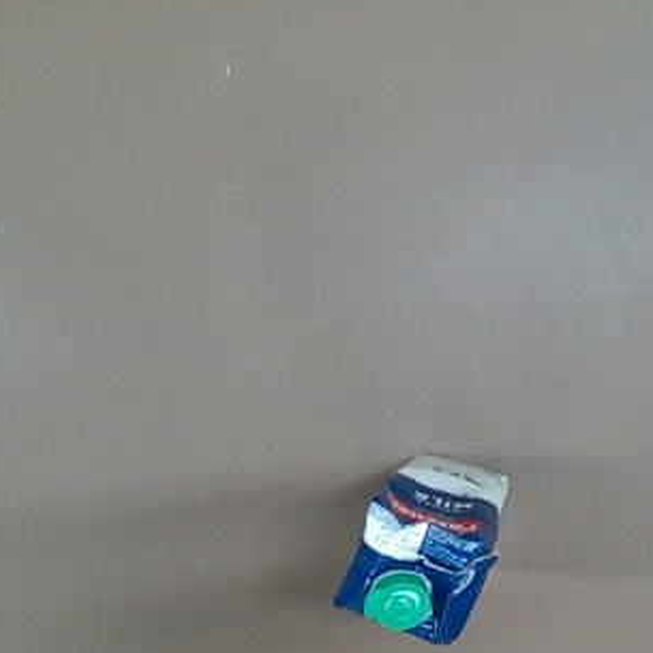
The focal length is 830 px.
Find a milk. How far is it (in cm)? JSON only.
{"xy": [429, 559], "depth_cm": 43.2}
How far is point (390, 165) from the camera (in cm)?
59.9
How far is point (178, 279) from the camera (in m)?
0.615
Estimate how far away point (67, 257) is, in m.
0.615
